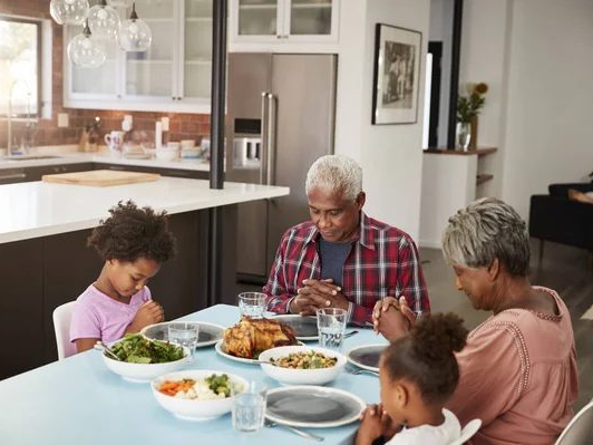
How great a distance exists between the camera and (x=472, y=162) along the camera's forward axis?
28.3 feet

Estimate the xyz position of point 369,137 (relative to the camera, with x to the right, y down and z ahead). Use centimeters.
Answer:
(57, -66, 663)

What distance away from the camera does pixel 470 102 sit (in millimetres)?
9511

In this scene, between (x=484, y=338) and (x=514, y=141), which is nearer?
(x=484, y=338)

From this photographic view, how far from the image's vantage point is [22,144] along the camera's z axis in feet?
25.0

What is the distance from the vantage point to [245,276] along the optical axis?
22.6 ft

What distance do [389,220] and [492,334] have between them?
518 centimetres

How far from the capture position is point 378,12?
6.52 m

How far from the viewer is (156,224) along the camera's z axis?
2.69 meters

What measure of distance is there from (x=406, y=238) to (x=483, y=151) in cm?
650

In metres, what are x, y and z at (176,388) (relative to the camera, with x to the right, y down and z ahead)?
(-0.28, 0.39, 1.98)

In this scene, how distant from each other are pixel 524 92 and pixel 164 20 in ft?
15.0

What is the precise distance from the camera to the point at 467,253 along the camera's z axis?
2099mm

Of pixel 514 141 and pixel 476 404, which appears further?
pixel 514 141

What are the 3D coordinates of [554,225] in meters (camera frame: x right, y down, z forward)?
(2.51, 0.03, 8.28)

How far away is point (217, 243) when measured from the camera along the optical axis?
4984mm

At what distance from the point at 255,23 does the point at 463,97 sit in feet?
11.7

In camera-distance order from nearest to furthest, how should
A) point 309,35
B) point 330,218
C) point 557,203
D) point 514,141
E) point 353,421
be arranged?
point 353,421 < point 330,218 < point 309,35 < point 557,203 < point 514,141

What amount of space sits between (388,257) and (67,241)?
1.73 m

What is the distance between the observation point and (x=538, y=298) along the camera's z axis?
2152 mm

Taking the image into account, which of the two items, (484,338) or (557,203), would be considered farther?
(557,203)

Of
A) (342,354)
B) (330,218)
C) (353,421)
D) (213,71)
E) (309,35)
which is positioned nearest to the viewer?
(353,421)

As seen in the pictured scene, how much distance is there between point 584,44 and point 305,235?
771 cm
